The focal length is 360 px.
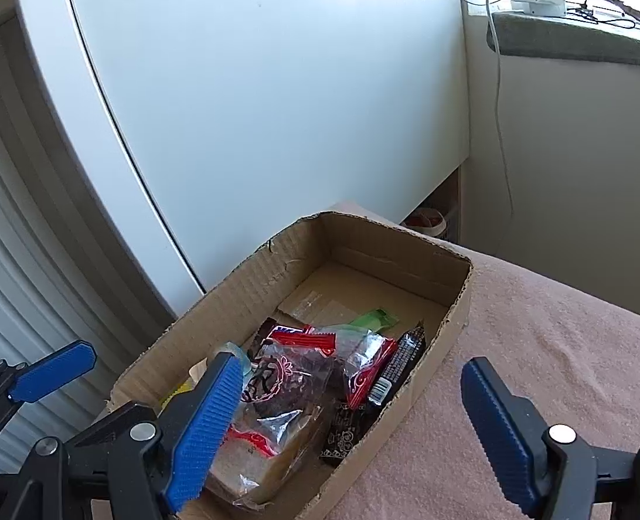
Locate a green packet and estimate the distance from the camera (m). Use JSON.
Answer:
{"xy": [373, 318], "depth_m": 0.298}

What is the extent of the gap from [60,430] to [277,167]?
19.33 inches

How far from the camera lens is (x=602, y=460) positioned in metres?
0.057

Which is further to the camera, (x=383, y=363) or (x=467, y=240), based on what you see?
(x=467, y=240)

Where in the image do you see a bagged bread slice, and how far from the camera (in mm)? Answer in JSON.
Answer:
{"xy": [282, 458], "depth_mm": 195}

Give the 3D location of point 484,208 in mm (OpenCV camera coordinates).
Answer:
(373, -120, 761)

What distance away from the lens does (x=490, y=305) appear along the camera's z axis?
287mm

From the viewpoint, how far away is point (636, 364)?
0.650 ft

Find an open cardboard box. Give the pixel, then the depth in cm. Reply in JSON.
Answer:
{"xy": [455, 306], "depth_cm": 22.0}

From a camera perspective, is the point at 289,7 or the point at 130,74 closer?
the point at 130,74

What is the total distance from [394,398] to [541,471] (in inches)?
5.13

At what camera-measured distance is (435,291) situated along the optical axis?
294mm

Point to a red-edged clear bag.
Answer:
(287, 371)

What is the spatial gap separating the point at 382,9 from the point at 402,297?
0.379 meters

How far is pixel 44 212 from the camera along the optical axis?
0.320 m

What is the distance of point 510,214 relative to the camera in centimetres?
71.2

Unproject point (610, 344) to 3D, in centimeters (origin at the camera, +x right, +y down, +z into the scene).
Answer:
(23.9, 6.9, 22.1)

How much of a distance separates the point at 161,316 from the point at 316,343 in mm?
342

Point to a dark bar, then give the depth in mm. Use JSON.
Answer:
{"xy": [398, 364], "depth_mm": 226}

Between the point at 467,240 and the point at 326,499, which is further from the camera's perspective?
the point at 467,240

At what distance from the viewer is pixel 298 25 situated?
0.327m

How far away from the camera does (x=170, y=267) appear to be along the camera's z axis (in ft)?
1.054
